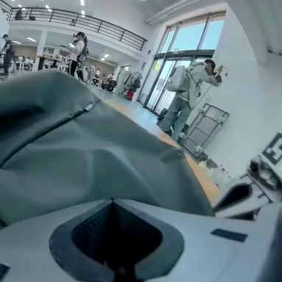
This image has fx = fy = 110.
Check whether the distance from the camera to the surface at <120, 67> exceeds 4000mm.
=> yes
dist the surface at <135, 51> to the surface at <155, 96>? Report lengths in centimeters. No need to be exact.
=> Somewhere around 277cm.
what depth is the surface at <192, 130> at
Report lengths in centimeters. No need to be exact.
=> Roughly 264cm from the viewpoint.
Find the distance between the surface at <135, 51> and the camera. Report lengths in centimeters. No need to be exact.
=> Roughly 485cm.
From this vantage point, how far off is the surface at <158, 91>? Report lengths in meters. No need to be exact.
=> I'd estimate 4.51m.
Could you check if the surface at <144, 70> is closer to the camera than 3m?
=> no
